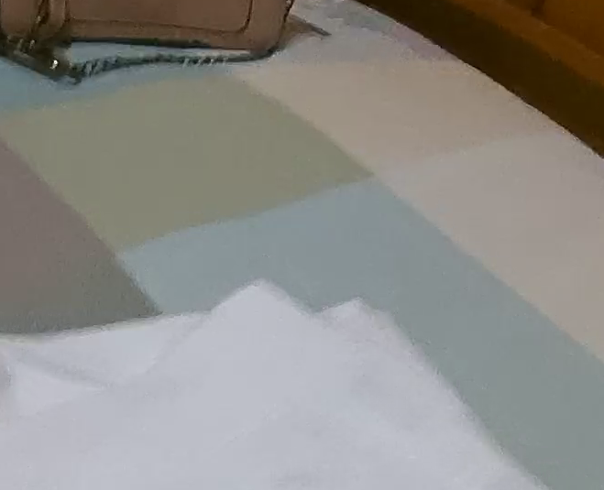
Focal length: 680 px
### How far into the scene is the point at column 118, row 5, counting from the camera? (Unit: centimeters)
Maybe 41.6 cm.

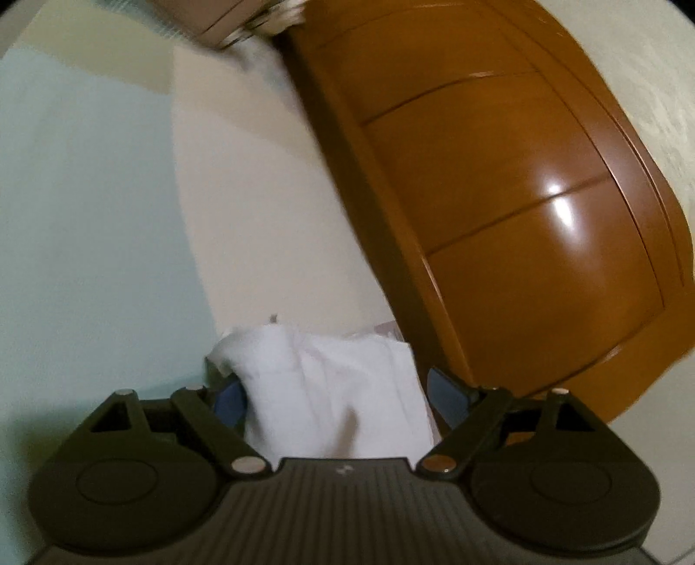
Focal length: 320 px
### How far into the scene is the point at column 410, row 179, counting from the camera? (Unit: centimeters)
Maybe 48.5 cm.

